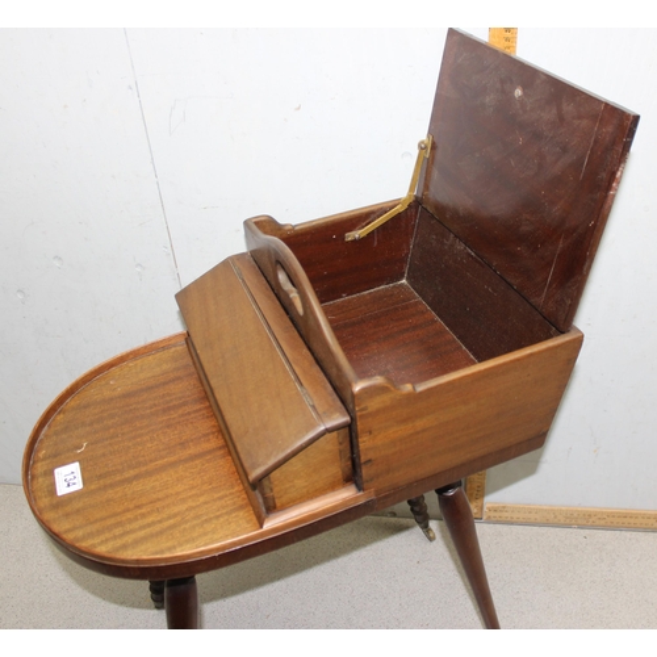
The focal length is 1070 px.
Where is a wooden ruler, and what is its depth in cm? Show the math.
Location: (476, 493)
Endpoints: (476, 519), (477, 473)
Size in pixels = √((477 − 476)² + (519 − 473)²) = 46 px
Real size ≈ 6.1 cm
Distance = focal length × real size ÷ size in pixels = 1070 × 6.1 ÷ 46 = 141.9 cm
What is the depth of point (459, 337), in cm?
111.2
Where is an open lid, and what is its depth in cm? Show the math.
Location: (523, 170)
Endpoints: (463, 33), (570, 325)
Size in pixels = √((570 − 463)² + (325 − 33)²) = 311 px
Real size ≈ 28.0 cm
Distance = focal length × real size ÷ size in pixels = 1070 × 28.0 ÷ 311 = 96.3 cm
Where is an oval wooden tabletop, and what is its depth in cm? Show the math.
Location: (153, 473)
Endpoints: (40, 421), (313, 534)
Size in pixels = √((313 − 40)² + (534 − 421)²) = 295 px
Real size ≈ 26.8 cm
Distance = focal length × real size ÷ size in pixels = 1070 × 26.8 ÷ 295 = 97.2 cm
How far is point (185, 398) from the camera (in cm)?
104.2
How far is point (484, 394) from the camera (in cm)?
93.8
